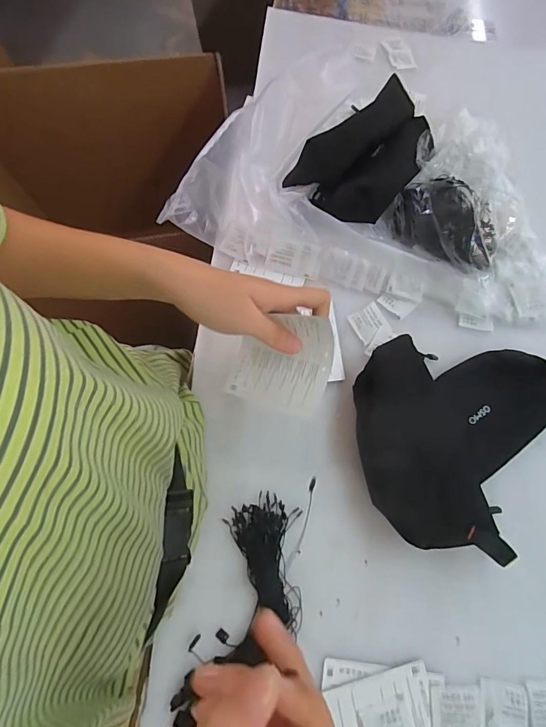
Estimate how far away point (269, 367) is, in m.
0.305
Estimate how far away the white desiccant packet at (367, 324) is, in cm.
46.3
